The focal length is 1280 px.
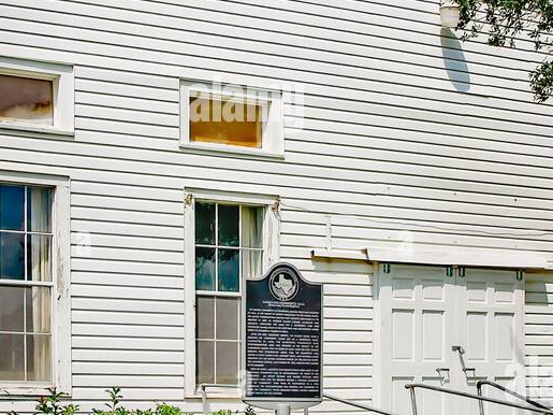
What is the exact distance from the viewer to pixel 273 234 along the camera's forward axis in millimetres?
13479

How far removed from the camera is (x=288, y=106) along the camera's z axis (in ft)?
45.2

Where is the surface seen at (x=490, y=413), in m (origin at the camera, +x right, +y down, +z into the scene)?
(2.46, 2.37, 14.94)

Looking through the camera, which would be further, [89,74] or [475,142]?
[475,142]

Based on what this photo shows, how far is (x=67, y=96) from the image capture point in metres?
12.5

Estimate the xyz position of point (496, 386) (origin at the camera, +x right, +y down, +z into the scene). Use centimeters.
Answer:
(224, 181, 1317)

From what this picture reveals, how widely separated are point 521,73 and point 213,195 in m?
4.57

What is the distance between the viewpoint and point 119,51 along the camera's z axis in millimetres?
12842

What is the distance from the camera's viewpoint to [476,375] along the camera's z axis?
582 inches

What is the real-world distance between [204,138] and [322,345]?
8.10 feet

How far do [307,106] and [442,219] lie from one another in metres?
2.18

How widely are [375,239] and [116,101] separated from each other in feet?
11.0

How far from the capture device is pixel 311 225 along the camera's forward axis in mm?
13735

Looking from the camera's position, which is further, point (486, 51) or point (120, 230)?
point (486, 51)

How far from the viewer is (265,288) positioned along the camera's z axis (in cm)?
1227

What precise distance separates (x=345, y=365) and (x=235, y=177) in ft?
7.65

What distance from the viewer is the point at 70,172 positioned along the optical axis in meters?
12.4

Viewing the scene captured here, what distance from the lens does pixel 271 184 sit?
44.4 feet

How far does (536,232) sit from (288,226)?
362cm

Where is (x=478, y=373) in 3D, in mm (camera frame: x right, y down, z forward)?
(2308, 1894, 14798)
